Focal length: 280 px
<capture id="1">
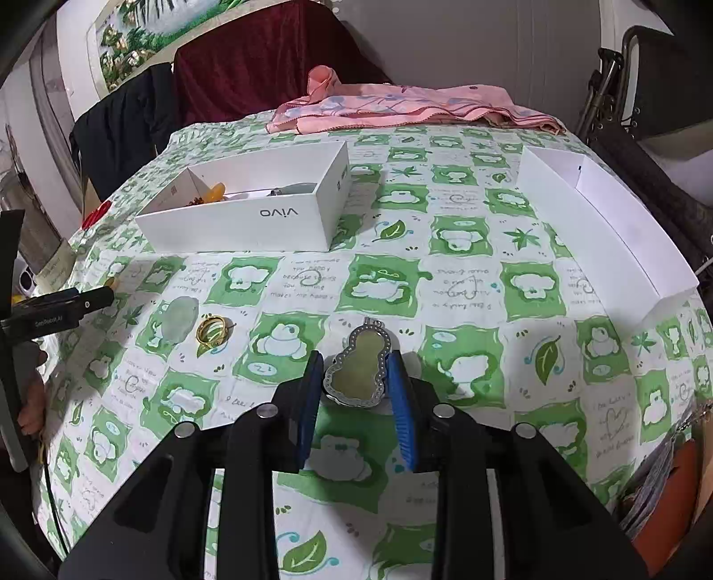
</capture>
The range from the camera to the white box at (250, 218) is 172 mm.
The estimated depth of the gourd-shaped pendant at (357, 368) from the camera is 122 mm.
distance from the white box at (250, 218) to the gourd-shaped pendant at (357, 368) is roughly 122 mm
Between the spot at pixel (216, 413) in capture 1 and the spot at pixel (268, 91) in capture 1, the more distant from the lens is the spot at pixel (268, 91) in capture 1.
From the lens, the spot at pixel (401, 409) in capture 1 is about 82 mm away.
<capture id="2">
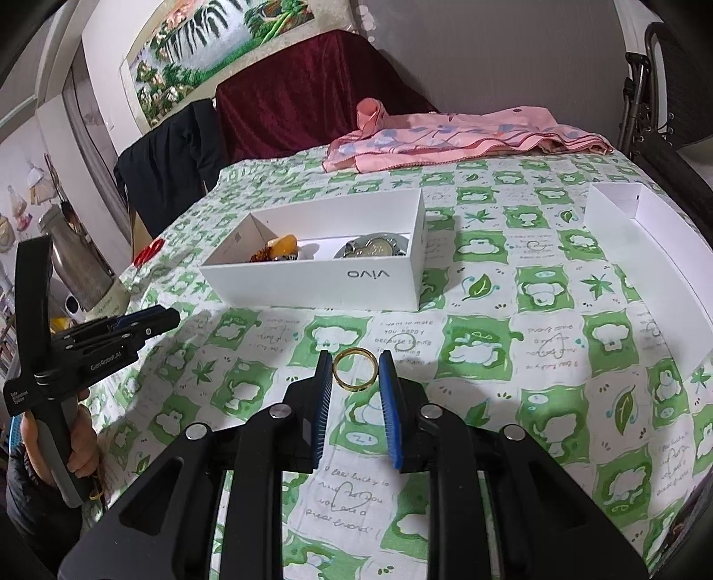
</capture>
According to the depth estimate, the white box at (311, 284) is 189 mm from the camera.
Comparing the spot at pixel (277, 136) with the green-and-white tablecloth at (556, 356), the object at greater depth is the spot at pixel (277, 136).
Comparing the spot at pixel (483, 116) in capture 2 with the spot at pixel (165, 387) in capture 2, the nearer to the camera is the spot at pixel (165, 387) in capture 2.
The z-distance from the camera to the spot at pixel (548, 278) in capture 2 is 161 mm.
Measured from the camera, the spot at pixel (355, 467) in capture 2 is 115 mm away.
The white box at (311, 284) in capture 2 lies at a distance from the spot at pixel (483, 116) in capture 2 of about 692 mm.
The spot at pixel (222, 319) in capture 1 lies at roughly 156 mm from the camera.
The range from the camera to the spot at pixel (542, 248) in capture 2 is 183 mm.
